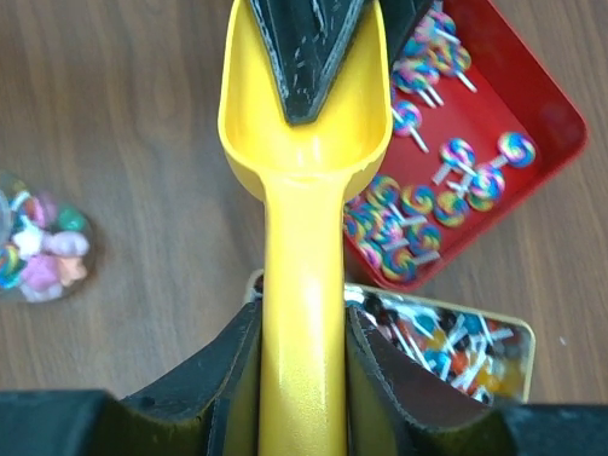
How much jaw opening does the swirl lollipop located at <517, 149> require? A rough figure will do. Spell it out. twenty-eight millimetres
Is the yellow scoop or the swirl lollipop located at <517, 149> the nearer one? the yellow scoop
